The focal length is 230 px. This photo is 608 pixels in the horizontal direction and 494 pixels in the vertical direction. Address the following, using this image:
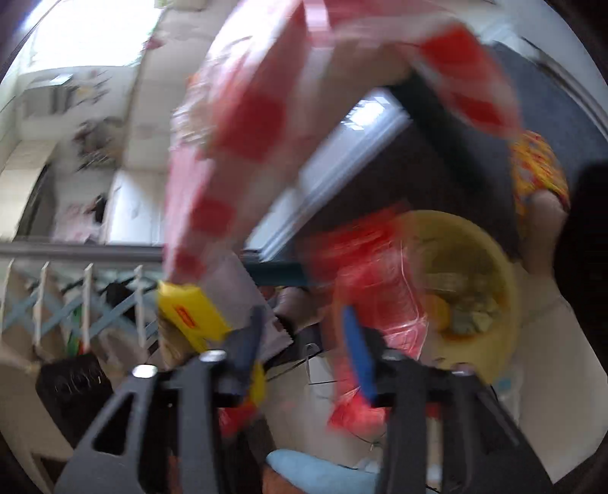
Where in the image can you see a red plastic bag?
[376,274]

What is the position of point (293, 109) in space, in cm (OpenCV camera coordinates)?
(-0.6, -8.9, 12.3)

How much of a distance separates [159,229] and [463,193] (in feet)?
5.266

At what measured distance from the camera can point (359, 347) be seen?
87 mm

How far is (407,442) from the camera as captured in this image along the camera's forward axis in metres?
0.039

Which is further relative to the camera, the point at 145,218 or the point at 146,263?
the point at 145,218

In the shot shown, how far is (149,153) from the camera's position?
1.332m

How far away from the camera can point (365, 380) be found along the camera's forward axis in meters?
0.070

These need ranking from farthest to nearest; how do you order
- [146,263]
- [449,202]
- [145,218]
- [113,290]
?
1. [145,218]
2. [146,263]
3. [113,290]
4. [449,202]

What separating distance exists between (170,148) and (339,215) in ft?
4.773

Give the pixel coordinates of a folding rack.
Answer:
(76, 304)

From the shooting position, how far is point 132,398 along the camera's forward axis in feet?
0.169

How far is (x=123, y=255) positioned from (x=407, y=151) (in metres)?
0.900

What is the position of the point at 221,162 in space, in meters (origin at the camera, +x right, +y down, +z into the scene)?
(-0.062, -0.070, 0.161)

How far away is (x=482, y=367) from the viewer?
0.222 m

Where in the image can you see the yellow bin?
[505, 304]

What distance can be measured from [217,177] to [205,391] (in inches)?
6.17

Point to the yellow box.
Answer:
[193,311]

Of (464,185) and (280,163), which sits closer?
(280,163)

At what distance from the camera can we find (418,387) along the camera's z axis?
5.9 centimetres

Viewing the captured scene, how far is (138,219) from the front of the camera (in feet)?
4.163
